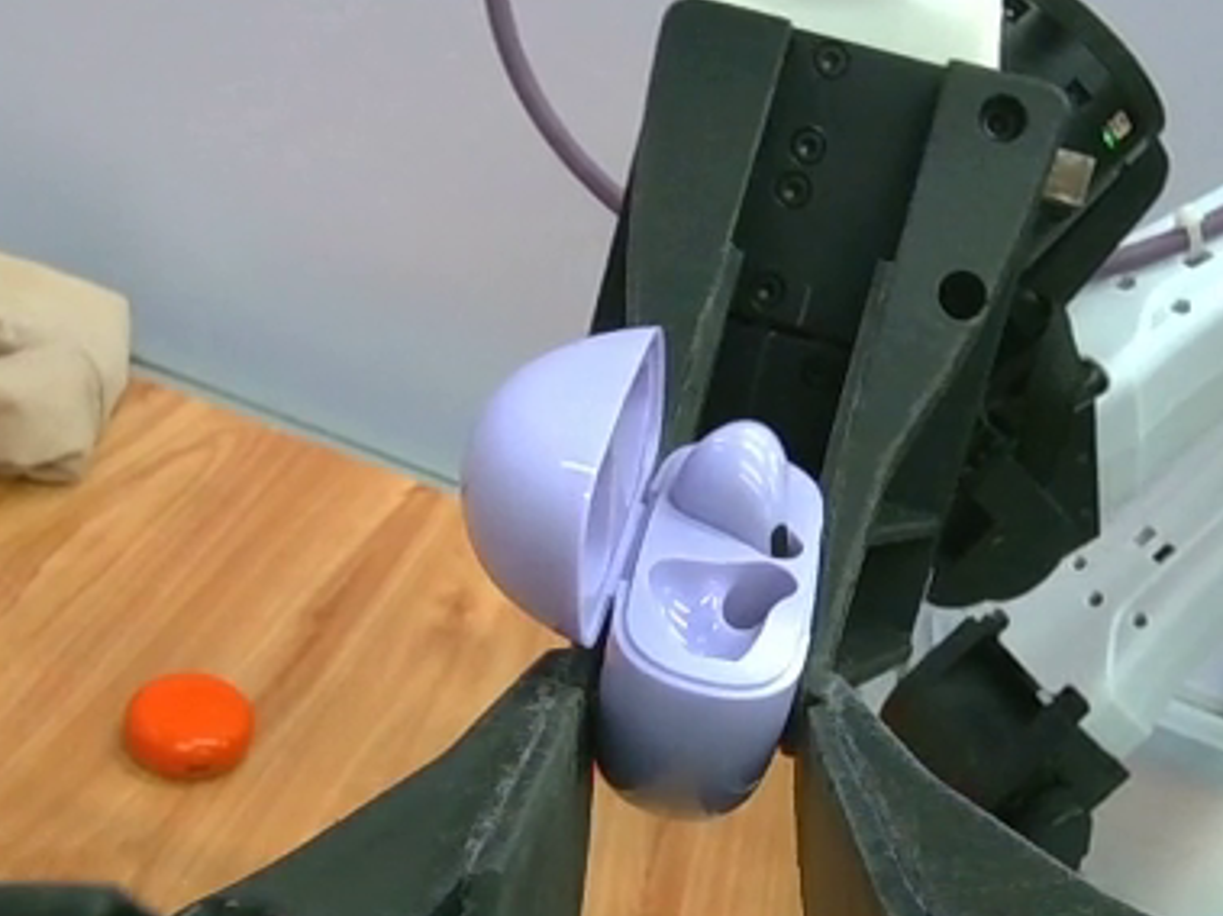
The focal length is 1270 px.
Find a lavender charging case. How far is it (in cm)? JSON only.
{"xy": [679, 559], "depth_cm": 13.5}
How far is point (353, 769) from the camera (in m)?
0.53
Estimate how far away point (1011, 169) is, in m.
0.20
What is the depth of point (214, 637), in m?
0.57
